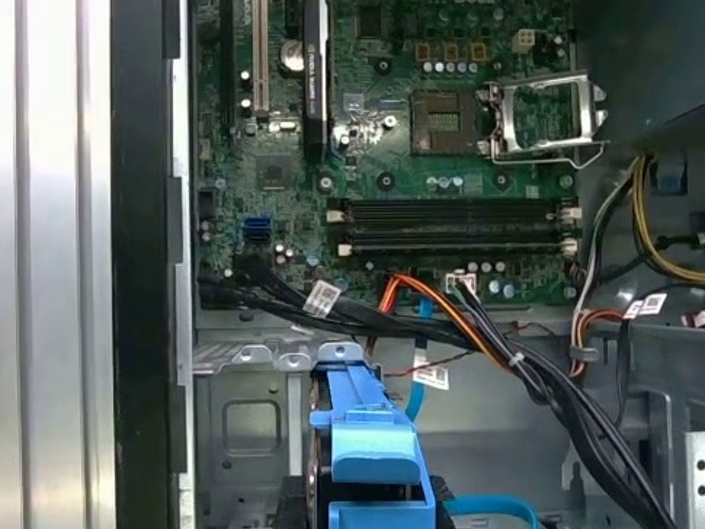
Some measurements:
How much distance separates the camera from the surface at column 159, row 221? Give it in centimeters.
roughly 20.2 cm
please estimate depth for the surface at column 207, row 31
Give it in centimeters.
roughly 36.2 cm
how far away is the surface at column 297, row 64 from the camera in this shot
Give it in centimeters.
roughly 36.1 cm
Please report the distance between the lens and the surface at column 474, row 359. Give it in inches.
roughly 15.4 in
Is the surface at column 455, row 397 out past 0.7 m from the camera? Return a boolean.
false
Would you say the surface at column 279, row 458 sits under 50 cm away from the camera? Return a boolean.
true
